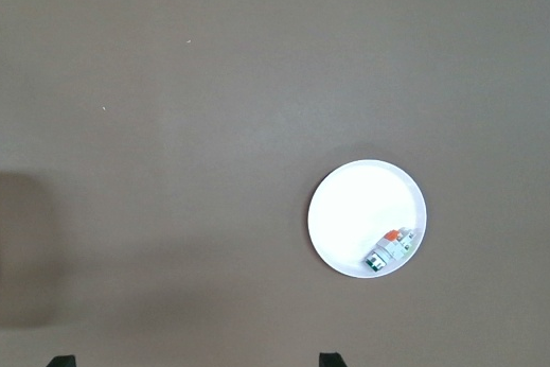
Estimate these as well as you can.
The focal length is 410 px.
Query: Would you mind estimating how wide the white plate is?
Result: 18.2 cm
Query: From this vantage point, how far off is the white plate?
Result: 64.4 cm
